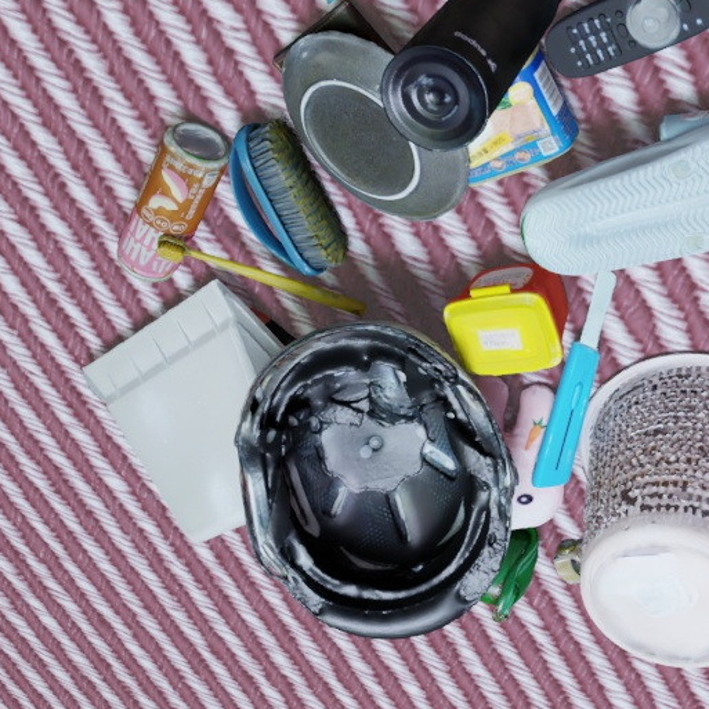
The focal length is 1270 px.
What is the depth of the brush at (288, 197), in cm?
107.5
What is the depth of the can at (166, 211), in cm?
110.4
